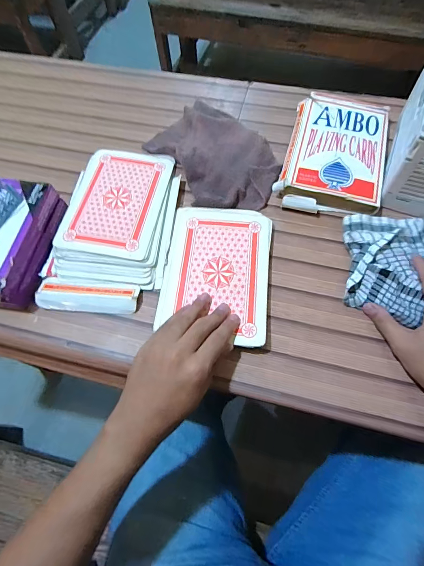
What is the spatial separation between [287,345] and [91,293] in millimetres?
248

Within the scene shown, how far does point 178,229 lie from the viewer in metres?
0.447

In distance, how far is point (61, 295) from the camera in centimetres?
41.1

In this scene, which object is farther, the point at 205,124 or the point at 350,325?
the point at 205,124

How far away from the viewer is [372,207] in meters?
0.443

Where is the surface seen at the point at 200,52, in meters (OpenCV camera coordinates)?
(-0.063, -1.271, 1.781)

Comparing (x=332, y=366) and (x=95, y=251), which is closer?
(x=332, y=366)

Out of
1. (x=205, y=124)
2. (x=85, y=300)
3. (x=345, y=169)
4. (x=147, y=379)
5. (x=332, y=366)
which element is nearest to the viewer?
(x=147, y=379)

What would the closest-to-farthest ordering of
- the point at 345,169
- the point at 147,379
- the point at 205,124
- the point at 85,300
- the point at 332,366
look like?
1. the point at 147,379
2. the point at 332,366
3. the point at 85,300
4. the point at 345,169
5. the point at 205,124

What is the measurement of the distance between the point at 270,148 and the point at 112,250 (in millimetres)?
295

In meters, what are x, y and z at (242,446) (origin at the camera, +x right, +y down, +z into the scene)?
(0.094, 0.493, 0.994)

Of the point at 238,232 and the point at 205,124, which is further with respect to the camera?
the point at 205,124

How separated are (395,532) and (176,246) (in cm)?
46.8

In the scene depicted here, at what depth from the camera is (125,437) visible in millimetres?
311

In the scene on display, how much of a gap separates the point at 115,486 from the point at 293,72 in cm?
149.4

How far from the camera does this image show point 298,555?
0.450m

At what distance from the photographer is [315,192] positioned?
446 millimetres

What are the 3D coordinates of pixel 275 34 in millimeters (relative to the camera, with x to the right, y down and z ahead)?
(242, -944, 1221)

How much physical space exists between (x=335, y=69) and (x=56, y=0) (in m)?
1.473

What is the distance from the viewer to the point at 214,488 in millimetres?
508

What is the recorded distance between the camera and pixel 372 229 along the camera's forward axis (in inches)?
16.69

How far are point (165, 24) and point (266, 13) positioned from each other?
0.429 metres

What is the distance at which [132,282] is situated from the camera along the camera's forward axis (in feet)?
1.374
